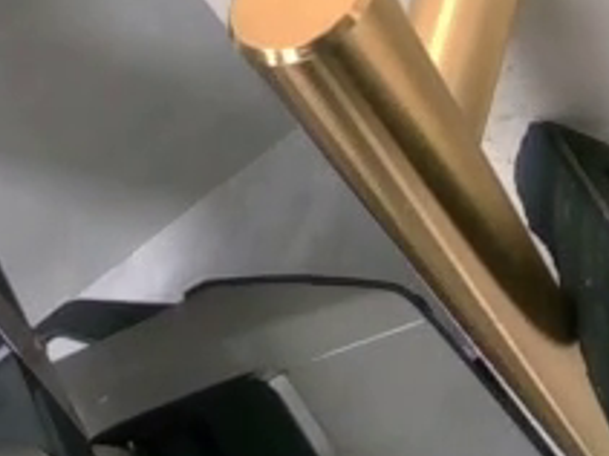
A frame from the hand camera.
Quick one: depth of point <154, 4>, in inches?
30.4
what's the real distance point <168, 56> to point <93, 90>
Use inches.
2.9
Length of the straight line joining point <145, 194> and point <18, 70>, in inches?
8.0
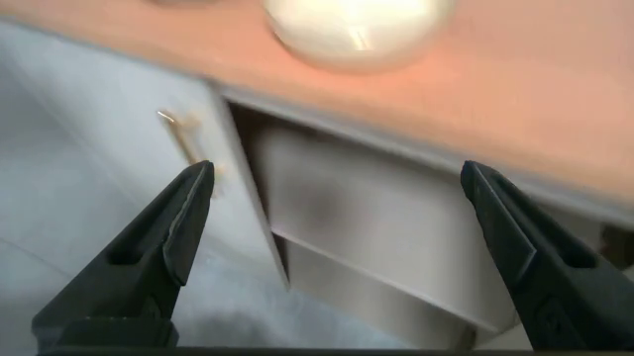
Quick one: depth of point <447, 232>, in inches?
23.0
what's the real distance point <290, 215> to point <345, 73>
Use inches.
16.1
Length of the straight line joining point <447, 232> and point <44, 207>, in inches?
30.3
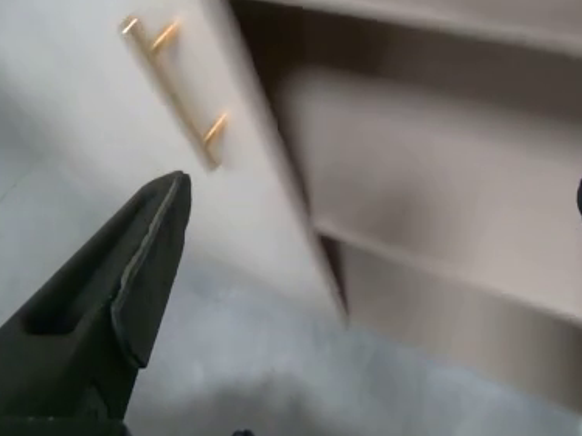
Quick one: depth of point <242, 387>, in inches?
36.5
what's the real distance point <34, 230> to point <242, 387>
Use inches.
16.9
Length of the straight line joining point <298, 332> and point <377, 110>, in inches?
18.1
